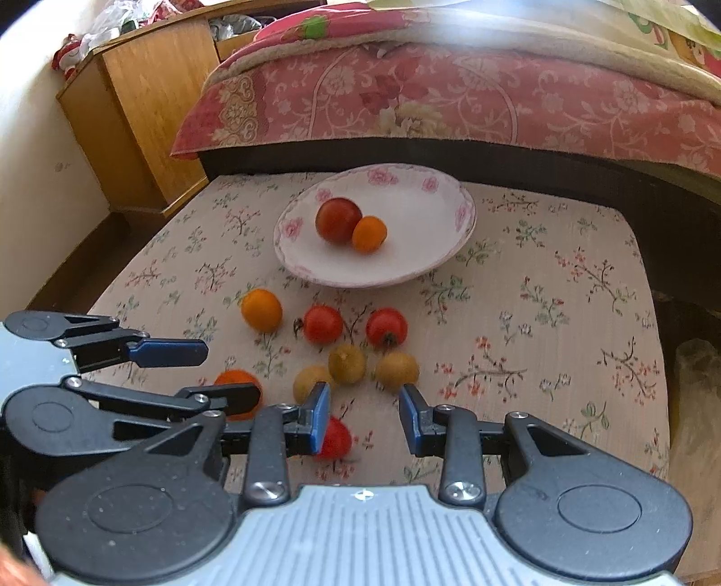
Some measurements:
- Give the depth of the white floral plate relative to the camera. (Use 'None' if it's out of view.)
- Close to 28.1cm.
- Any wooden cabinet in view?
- yes
